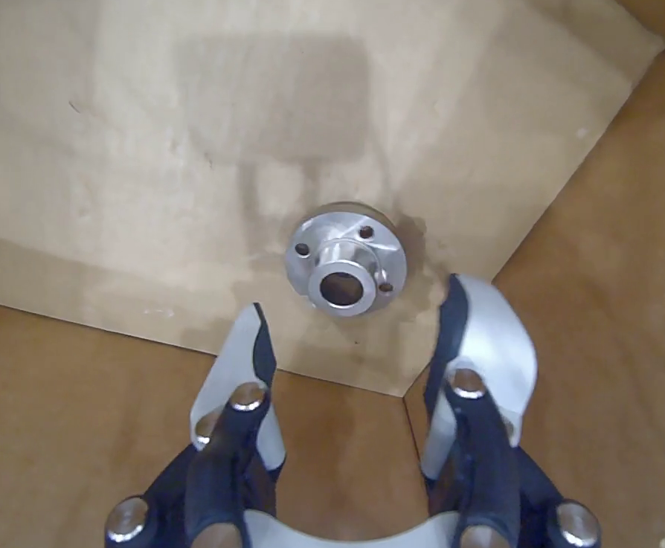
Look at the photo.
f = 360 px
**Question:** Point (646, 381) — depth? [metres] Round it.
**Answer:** 0.10 m.

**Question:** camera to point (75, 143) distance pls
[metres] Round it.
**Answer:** 0.14 m.

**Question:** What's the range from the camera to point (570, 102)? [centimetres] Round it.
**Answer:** 14 cm.

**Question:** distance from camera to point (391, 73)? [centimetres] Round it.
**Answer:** 13 cm.

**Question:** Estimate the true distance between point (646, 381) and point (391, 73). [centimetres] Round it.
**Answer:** 14 cm.

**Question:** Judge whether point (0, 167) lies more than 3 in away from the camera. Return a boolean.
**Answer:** True

